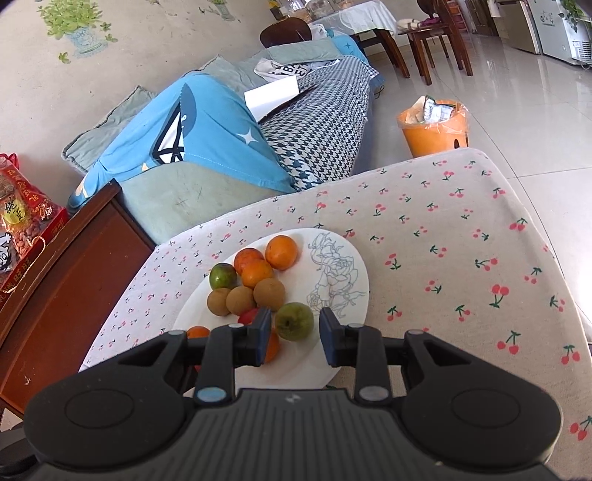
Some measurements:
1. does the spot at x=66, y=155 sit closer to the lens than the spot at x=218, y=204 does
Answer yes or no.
no
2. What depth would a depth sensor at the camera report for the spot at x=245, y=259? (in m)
0.273
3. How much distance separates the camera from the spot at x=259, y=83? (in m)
1.323
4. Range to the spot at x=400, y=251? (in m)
0.218
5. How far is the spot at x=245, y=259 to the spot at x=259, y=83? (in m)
1.406
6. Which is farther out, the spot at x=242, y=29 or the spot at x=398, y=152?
spot at x=242, y=29
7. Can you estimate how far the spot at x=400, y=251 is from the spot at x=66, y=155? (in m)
0.840
